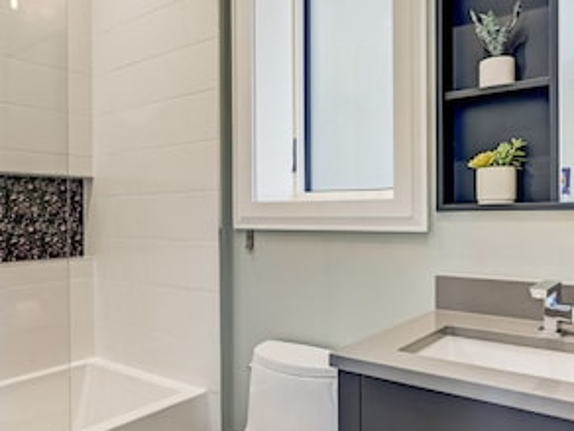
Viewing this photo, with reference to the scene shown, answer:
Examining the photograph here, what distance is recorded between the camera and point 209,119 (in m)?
2.09

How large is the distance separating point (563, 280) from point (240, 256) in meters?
1.09

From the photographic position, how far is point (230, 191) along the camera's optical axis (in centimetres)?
208

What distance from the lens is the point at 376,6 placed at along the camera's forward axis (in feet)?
6.50

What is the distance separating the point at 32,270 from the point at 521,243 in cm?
191

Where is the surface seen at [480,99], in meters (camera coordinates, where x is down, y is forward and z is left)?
(-0.32, 1.57, -0.53)

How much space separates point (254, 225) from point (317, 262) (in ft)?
0.96

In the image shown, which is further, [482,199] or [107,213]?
[107,213]

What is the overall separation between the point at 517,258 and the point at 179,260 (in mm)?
1270

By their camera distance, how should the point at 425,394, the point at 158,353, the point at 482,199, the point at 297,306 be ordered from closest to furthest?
the point at 425,394
the point at 482,199
the point at 297,306
the point at 158,353

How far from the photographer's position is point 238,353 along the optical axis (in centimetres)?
208

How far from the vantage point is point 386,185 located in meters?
1.91

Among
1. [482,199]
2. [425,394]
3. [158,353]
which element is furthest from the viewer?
[158,353]

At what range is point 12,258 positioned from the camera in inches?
87.5

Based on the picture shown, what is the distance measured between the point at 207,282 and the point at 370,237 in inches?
28.0

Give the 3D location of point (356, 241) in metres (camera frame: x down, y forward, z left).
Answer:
(0.08, 1.76, -0.21)

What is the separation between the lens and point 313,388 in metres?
1.65

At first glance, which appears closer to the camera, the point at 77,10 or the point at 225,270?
the point at 225,270

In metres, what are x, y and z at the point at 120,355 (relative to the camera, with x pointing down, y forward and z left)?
(0.64, 2.42, 0.77)

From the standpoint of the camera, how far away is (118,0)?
2.42 m

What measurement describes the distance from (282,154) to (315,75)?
13.2 inches

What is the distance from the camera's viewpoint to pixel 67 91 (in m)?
2.40
